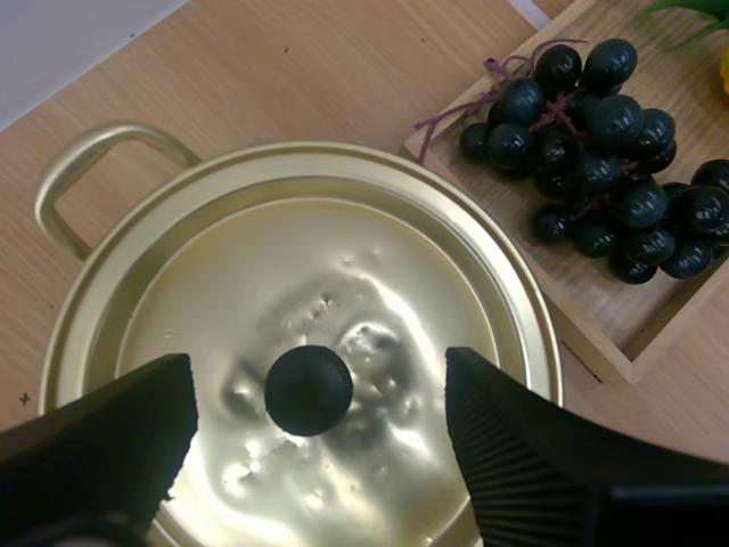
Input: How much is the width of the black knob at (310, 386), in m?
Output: About 0.026m
